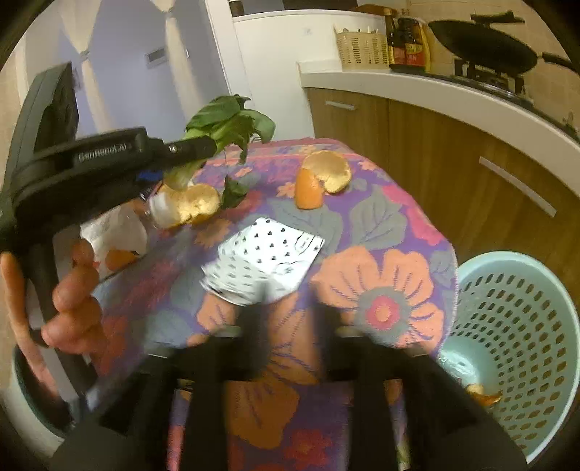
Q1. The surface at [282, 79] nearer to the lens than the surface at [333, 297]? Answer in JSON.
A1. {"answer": false}

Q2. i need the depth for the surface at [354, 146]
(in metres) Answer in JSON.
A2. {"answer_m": 0.562}

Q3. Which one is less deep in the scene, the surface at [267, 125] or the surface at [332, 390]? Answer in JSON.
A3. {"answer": "surface at [332, 390]"}

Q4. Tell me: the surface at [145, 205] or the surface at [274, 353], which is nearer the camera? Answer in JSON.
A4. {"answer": "surface at [274, 353]"}

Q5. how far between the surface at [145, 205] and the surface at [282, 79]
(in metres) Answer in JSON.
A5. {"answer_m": 0.611}

